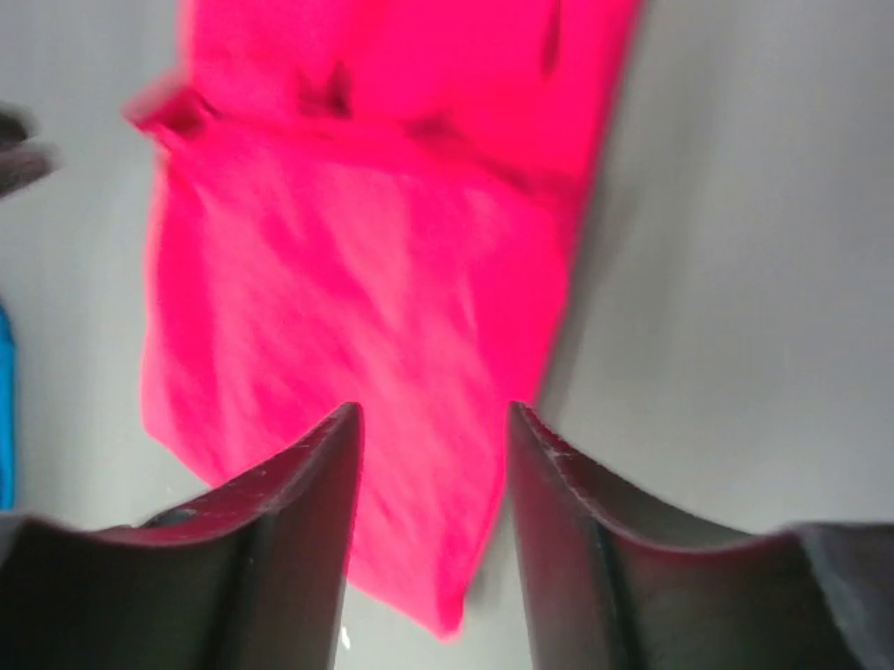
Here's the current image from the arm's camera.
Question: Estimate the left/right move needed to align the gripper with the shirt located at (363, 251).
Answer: left by 2.7 cm

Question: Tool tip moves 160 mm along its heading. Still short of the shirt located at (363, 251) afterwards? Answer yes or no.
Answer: no

